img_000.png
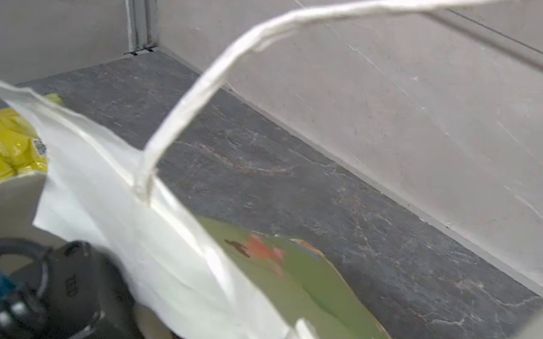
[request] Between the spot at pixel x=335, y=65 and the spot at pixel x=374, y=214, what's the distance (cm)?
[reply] 19.9 cm.
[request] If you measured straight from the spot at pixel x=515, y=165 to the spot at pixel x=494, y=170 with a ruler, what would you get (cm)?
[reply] 2.6 cm.
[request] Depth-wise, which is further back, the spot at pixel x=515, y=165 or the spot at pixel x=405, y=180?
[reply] The spot at pixel x=405, y=180.
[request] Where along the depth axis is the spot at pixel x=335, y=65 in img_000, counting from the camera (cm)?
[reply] 58.0 cm.
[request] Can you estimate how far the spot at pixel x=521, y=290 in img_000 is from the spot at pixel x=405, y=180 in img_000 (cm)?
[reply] 19.9 cm.
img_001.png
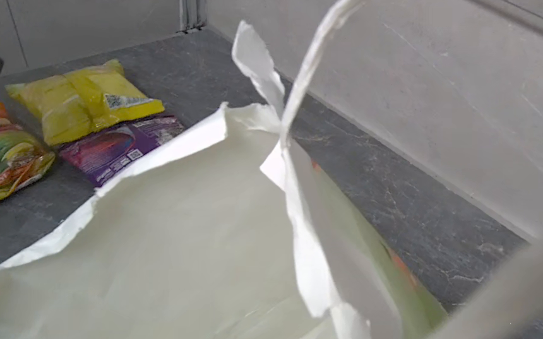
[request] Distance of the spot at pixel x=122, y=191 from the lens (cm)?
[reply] 17.9 cm.
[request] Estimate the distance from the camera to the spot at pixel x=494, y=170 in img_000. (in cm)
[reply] 46.3 cm.
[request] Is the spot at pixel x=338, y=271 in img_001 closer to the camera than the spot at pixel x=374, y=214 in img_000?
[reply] Yes.
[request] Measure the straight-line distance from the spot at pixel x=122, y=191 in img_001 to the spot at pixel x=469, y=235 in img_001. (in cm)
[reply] 43.2 cm.
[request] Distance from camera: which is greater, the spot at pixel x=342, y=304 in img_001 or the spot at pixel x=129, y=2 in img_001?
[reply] The spot at pixel x=129, y=2 in img_001.
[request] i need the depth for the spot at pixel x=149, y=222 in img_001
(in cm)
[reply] 19.5 cm.
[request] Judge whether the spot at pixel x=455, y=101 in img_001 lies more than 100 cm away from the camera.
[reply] No.
